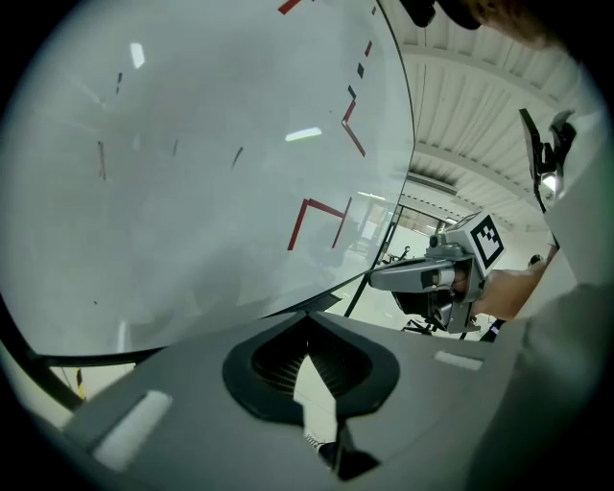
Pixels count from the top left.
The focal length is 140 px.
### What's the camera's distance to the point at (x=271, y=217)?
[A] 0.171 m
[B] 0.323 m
[A] 0.171 m

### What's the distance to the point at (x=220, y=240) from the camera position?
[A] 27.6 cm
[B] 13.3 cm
[B] 13.3 cm

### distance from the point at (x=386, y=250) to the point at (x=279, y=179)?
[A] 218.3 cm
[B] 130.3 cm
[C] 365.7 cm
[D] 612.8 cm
[D] 612.8 cm

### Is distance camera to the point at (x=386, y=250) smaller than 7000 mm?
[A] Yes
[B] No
[A] Yes

